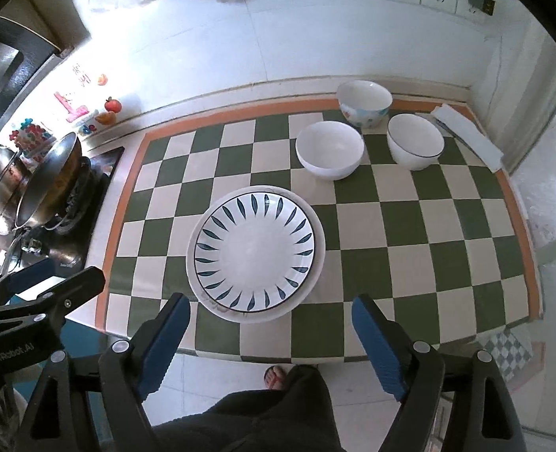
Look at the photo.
Is there a patterned bowl in this image?

yes

What's the depth of the spot at pixel (x=175, y=405) in this frame? A rough figure will do. Use a full sentence.

From the look of it, the spot at pixel (x=175, y=405) is 37 inches from the camera.

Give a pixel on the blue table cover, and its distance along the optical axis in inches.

The camera can't see the blue table cover from here.

